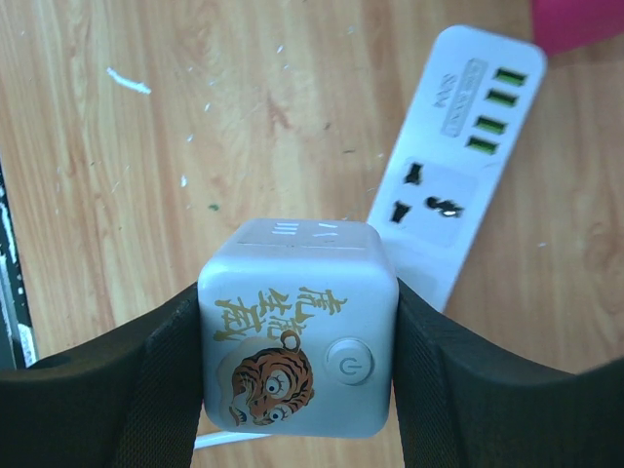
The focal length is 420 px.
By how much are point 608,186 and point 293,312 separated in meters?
0.179

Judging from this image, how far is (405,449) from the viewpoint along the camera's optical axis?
11.4 cm

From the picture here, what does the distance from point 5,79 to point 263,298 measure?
28.3 cm

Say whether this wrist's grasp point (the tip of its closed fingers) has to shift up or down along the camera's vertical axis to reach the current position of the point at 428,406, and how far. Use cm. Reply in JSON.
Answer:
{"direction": "down", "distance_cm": 1.8}

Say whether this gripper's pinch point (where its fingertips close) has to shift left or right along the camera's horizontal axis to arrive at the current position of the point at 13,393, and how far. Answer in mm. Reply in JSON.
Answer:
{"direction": "left", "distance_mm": 33}

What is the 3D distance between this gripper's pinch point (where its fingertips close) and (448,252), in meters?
0.082

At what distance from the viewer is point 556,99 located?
20.3 centimetres

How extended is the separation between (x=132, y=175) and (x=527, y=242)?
9.23 inches

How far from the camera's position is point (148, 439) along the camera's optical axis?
9.0 centimetres

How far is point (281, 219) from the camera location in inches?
6.27

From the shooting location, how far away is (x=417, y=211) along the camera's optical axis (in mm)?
196

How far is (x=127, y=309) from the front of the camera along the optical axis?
27.7cm

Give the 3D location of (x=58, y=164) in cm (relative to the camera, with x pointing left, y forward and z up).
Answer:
(16.8, 27.8, 4.6)

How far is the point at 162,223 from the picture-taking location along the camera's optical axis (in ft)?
0.866

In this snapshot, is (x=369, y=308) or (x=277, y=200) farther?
(x=277, y=200)

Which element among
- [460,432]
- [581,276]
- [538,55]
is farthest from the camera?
[581,276]

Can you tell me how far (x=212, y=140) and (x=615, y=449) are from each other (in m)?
0.242

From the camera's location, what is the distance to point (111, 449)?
7.5 cm

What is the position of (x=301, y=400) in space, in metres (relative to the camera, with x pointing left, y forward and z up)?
(0.003, 0.120, -0.048)

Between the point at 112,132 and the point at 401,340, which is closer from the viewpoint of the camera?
the point at 401,340

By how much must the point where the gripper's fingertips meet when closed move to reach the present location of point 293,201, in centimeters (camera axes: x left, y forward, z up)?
(0.7, 9.2, 3.7)

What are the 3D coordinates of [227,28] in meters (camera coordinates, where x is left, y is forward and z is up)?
(0.048, 0.240, 0.118)

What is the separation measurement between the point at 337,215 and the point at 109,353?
167mm

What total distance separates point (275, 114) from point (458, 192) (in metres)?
0.112

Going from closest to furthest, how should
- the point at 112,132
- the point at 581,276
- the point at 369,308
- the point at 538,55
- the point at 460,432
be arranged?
the point at 460,432 < the point at 369,308 < the point at 538,55 < the point at 581,276 < the point at 112,132

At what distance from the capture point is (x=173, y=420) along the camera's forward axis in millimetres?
104

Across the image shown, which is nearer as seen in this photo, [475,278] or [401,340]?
[401,340]
